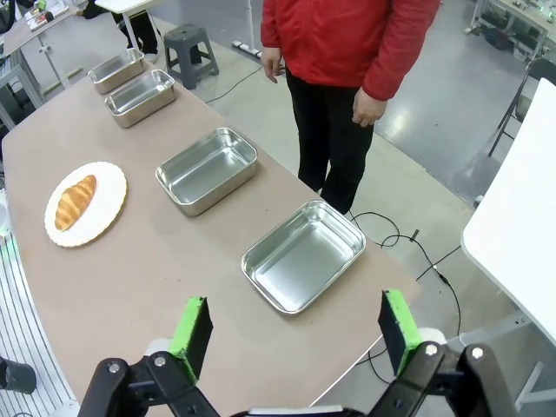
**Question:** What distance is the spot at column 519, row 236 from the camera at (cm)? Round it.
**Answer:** 55

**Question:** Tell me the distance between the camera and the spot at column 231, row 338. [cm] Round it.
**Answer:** 47

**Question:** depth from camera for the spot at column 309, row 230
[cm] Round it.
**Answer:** 56

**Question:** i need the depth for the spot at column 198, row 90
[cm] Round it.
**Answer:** 227

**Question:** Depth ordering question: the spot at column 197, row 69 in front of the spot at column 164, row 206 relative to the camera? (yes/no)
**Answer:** no

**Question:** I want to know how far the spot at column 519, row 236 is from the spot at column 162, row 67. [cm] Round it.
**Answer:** 278

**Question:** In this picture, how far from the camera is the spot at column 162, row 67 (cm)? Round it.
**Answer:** 242

